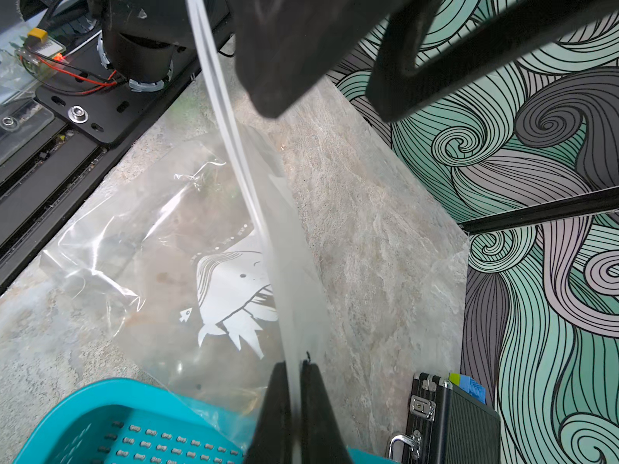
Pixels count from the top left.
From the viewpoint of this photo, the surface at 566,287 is 57 cm away.
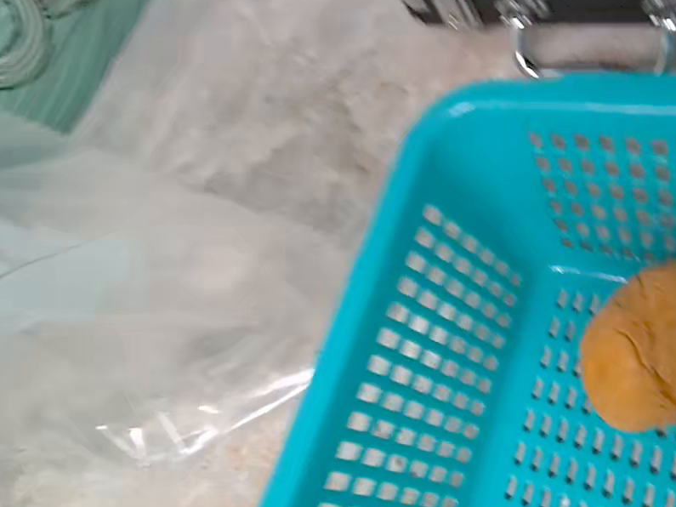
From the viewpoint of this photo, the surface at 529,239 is 29 cm away.
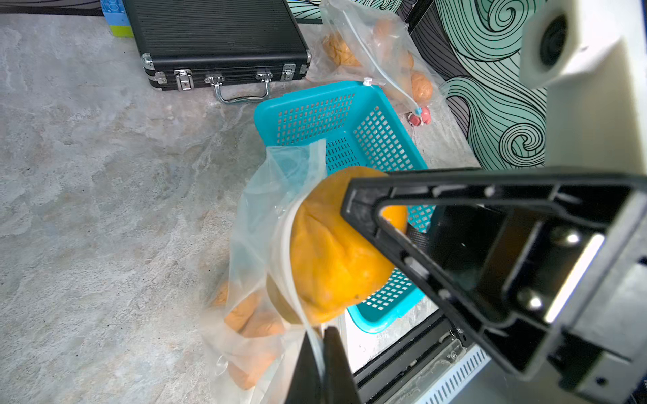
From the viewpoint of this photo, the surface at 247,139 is 43 cm away.
